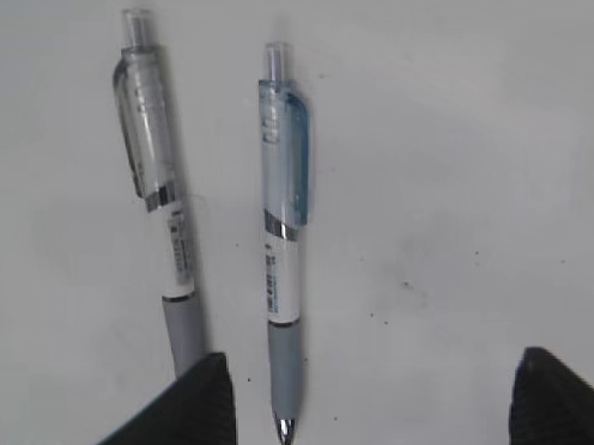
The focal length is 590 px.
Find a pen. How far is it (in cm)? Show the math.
Location: (137, 80)
Edge pixels: (138, 195), (179, 188)
Size in pixels = sqrt((179 - 138)^2 + (195 - 188)^2) = 42 px
Real size: about 1.4 cm
Depth = focal length * real size / size in pixels = 590 * 1.4 / 42 = 19.7 cm
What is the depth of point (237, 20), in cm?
19.0
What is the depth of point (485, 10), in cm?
18.8
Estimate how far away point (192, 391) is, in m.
0.099
